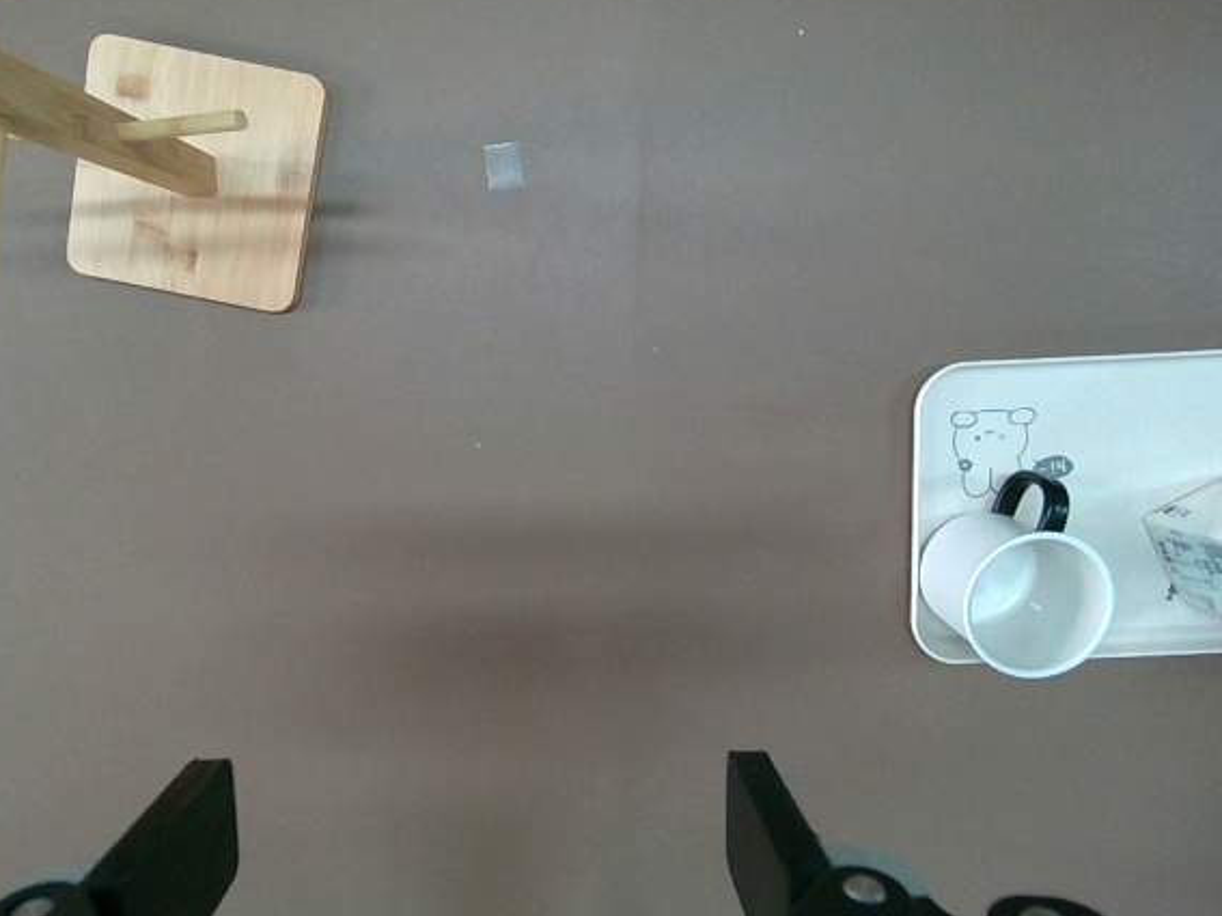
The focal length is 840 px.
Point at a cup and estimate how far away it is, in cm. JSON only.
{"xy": [1029, 591], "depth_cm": 58.7}
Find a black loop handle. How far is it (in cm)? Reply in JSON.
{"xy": [1009, 498], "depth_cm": 57.5}
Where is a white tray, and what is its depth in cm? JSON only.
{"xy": [1123, 427], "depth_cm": 58.8}
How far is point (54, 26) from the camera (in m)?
0.561
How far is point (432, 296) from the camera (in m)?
0.582
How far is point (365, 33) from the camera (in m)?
0.558
